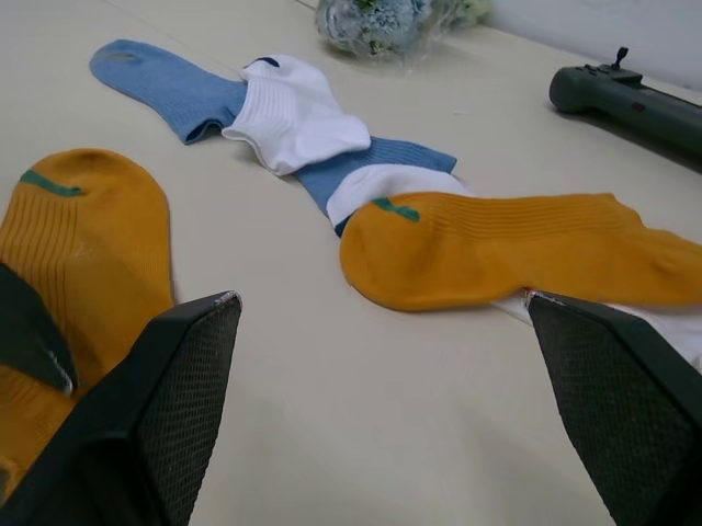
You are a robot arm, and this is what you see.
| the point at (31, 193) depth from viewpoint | 0.238 metres |
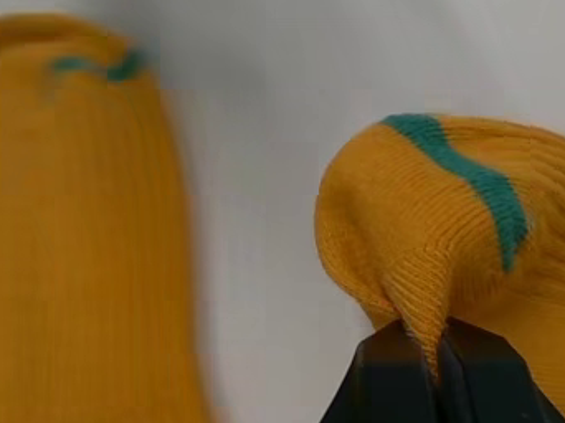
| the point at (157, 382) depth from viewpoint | 0.138 metres |
